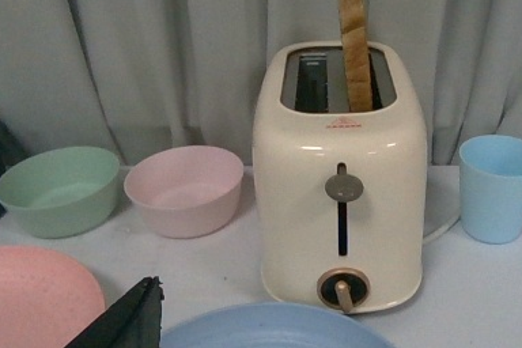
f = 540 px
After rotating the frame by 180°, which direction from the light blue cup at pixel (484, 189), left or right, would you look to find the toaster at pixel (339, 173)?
right
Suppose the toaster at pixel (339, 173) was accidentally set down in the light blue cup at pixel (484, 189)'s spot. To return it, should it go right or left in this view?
left
